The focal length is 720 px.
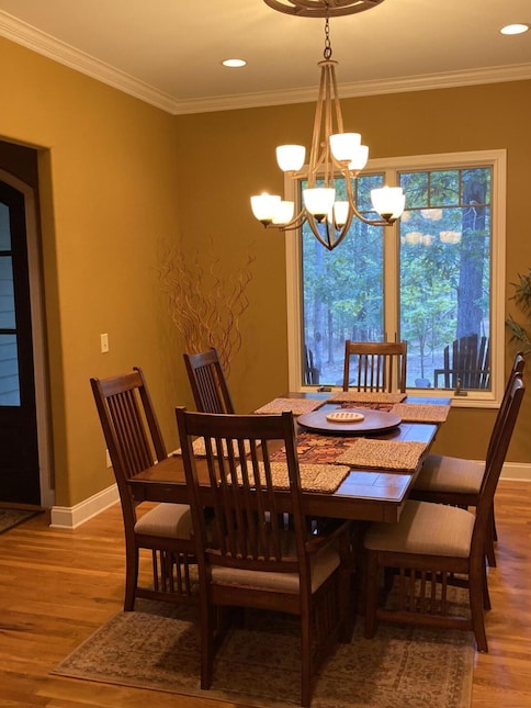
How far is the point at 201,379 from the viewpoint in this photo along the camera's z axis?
12.0 ft

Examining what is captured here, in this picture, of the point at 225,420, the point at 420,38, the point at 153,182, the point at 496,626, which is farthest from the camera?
the point at 153,182

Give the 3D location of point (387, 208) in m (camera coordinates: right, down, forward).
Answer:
(0.51, -0.61, 3.00)

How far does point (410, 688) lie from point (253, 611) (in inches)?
32.0

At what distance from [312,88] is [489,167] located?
132cm

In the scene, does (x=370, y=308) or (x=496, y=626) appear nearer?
(x=496, y=626)

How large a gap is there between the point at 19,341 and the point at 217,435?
8.52ft

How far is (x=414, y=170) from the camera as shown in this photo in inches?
191

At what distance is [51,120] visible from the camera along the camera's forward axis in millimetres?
3919

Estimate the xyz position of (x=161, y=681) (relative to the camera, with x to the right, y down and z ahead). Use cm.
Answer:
(-37, 118, 260)

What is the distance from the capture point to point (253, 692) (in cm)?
251

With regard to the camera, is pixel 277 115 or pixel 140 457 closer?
pixel 140 457

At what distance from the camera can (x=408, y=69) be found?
4.51 m

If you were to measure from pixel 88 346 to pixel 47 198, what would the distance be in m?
0.89

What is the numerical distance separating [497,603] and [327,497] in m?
1.28

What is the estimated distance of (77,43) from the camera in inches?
153

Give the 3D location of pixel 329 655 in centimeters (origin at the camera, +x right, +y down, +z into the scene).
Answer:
(24, 114, 272)

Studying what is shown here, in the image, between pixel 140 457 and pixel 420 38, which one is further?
pixel 420 38

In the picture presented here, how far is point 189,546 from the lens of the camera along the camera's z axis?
2.84 m

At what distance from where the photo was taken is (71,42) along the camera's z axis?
387 cm

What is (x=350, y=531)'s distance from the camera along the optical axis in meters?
3.02

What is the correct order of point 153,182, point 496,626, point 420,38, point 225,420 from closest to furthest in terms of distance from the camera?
point 225,420, point 496,626, point 420,38, point 153,182

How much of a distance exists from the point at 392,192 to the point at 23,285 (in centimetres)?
247
